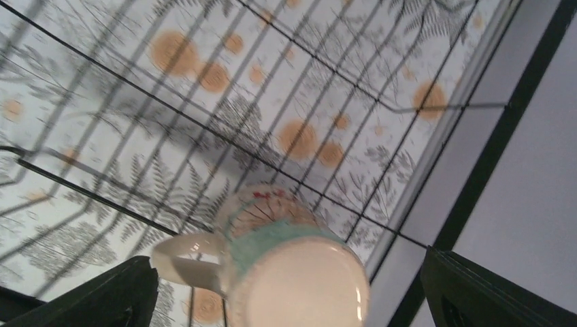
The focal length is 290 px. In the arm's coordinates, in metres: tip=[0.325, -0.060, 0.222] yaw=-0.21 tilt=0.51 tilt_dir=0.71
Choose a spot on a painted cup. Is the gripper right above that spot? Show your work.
Painted cup: at (287, 276)
Spot straight below the gripper: (243, 205)
Gap right in the picture ~ 0.013 m
Gap up in the picture ~ -0.026 m
Picture right, in the arm's axes = (cos(yaw), sin(yaw)) = (cos(-0.21), sin(-0.21)) = (0.978, -0.208)
Picture up, in the arm's axes = (-sin(yaw), cos(yaw)) = (0.208, 0.978)
Move = gap right * picture right + gap up * picture up = 0.013 * (0.978, -0.208) + (-0.026) * (0.208, 0.978) = (0.007, -0.028) m
Goal = tip + move = (0.325, -0.060) + (0.007, -0.028) = (0.332, -0.088) m
Length of the move = sqrt(0.007**2 + (-0.028)**2) = 0.029 m
Lined up (within 0.02 m)? 0.029 >= 0.02, so no
